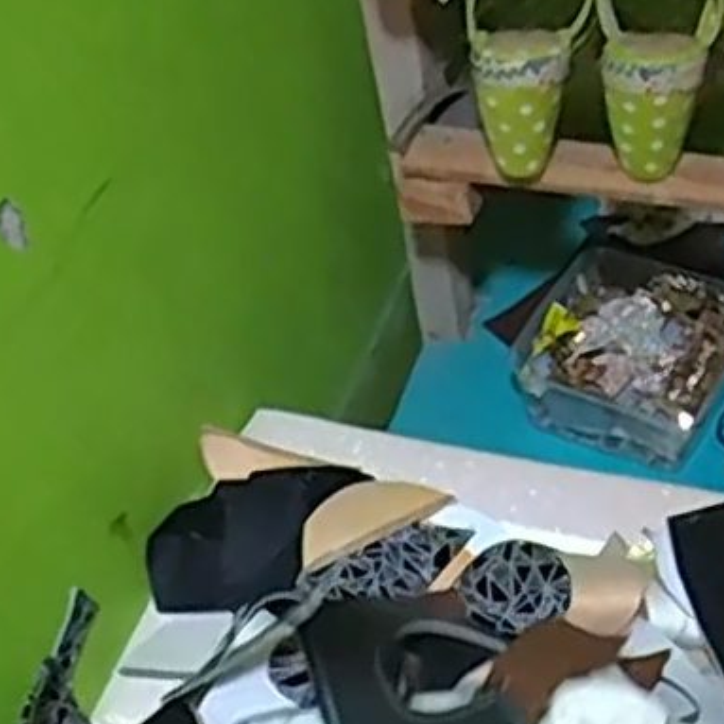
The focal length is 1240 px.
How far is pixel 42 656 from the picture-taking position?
0.66m

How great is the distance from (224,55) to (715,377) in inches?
16.81

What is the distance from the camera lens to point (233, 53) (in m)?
0.81

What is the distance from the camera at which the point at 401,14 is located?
2.847 feet

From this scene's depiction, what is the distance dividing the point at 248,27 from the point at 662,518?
403 millimetres

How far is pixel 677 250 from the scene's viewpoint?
1.12m

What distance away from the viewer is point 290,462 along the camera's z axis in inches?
31.76

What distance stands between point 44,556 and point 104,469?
0.219 ft

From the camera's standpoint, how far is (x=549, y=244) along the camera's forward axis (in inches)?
46.69

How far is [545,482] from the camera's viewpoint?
778 mm

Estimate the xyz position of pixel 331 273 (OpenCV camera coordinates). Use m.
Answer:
(-0.022, -0.066, 0.968)

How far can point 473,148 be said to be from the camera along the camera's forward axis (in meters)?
0.86

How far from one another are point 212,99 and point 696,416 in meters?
0.42

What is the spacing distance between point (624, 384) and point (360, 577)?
0.995 ft

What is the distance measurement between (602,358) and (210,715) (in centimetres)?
45.6

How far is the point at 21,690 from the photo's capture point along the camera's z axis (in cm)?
63.9

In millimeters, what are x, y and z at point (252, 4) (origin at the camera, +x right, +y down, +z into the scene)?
(-66, -220, 820)

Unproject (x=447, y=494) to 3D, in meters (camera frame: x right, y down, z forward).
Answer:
(0.054, 0.084, 0.782)
